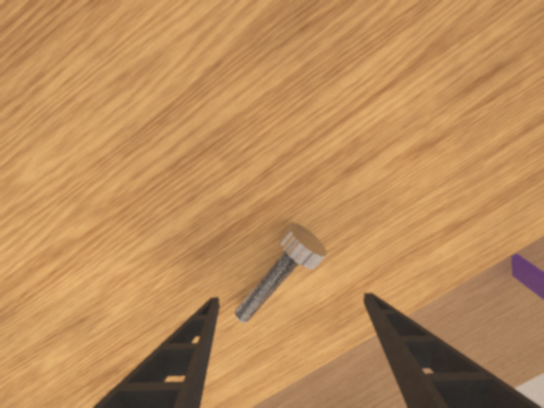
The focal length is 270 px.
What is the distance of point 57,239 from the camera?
137 millimetres

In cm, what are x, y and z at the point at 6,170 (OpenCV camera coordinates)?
(-11.3, -1.4, 11.5)

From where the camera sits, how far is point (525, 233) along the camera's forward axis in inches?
9.47

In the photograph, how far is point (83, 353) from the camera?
0.18 meters

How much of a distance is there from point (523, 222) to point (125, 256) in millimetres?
308

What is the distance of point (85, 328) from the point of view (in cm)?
17.4

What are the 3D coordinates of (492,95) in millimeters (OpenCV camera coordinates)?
(127, -63, 155)

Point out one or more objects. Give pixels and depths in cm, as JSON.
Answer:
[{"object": "bolt", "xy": [296, 249], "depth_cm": 14.8}]

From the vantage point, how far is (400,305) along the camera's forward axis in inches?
9.98

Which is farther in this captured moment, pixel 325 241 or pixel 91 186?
pixel 325 241

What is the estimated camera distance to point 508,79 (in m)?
0.15

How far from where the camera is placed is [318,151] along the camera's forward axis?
0.15m

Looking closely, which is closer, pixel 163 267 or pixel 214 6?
pixel 214 6

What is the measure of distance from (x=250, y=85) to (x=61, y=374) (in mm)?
233

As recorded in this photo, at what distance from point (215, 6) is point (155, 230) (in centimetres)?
10.9

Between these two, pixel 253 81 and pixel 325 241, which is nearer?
pixel 253 81

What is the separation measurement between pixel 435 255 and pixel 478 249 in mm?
46

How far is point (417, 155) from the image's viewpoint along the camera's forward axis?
165 millimetres
